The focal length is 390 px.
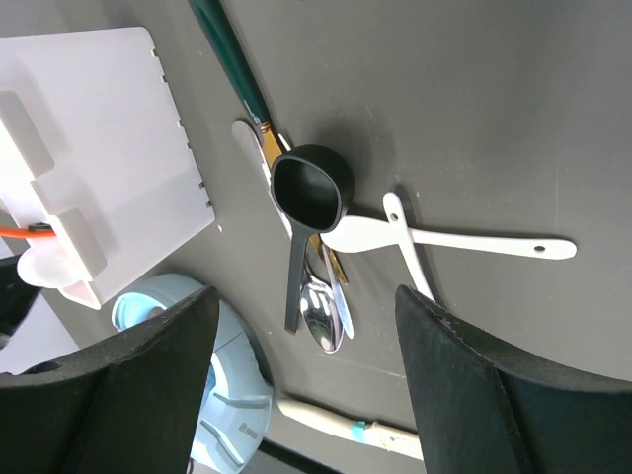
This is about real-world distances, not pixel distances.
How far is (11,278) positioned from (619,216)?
1.447ft

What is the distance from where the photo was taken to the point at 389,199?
7.97 inches

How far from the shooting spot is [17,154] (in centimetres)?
18.3

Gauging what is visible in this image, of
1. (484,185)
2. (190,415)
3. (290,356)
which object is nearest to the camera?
(190,415)

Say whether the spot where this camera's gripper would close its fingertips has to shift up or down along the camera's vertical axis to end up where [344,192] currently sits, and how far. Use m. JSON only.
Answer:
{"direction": "up", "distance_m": 0.044}

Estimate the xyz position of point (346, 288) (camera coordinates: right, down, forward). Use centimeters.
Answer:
(2.1, 3.3, 26.7)

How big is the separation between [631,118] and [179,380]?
17.7 cm

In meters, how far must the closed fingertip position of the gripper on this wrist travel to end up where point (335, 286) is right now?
0.094

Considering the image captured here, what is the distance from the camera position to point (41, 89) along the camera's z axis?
192mm

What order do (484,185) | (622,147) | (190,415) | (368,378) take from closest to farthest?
(190,415) < (622,147) < (484,185) < (368,378)

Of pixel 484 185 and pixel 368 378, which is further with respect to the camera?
pixel 368 378

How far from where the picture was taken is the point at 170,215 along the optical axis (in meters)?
0.267

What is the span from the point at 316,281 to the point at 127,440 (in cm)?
20.3

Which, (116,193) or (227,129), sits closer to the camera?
(116,193)

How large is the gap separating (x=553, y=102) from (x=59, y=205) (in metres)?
0.236

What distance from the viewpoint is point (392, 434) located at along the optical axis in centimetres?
31.5

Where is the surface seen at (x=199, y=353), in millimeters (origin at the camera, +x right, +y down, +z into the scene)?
(-37, 36, 123)

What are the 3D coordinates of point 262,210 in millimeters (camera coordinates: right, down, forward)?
(-38, -21, 272)

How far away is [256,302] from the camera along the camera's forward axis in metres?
0.336

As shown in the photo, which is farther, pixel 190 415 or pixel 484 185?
pixel 484 185

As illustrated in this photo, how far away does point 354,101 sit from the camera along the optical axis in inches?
7.63

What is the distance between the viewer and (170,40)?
237 millimetres

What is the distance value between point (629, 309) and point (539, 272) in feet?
0.129

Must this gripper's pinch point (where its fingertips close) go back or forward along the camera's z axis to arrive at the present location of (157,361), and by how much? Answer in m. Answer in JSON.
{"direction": "back", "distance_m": 0.060}

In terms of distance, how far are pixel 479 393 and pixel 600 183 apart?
12.7cm

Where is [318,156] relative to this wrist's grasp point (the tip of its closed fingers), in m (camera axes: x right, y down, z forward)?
(0.005, -0.062, 0.045)

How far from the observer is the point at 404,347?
13.6cm
